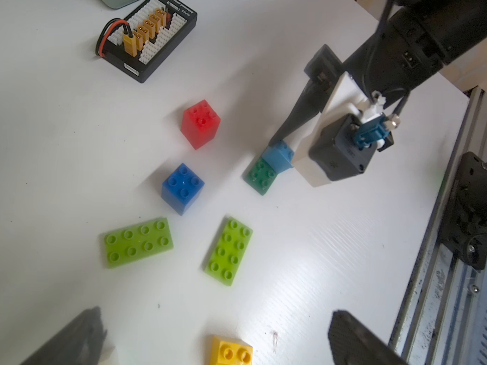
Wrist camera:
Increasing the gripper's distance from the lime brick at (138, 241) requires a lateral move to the right.
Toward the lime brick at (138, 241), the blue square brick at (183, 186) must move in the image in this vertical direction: down.
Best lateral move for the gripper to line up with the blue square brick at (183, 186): left.
